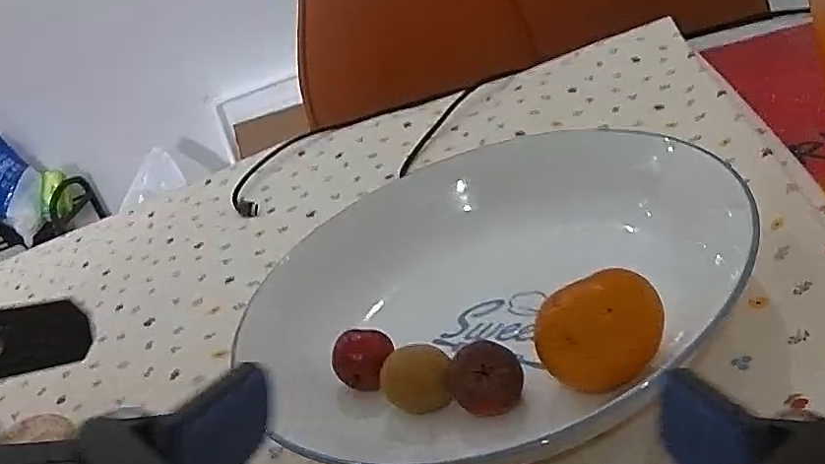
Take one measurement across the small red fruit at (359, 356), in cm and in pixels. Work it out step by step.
Actual span ≈ 2.5 cm
Edges: (348, 387), (371, 328)
Apparent span = √((371 − 348)² + (387 − 328)²) = 63 px
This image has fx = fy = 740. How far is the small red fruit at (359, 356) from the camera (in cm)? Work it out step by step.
Depth = focal length × actual span ÷ apparent span = 740 × 2.5 ÷ 63 = 29.4 cm
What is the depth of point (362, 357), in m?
0.278
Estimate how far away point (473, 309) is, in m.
0.317
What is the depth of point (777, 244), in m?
0.287
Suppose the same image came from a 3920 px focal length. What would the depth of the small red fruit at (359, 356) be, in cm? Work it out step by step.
Depth = focal length × actual span ÷ apparent span = 3920 × 2.5 ÷ 63 = 155.6 cm
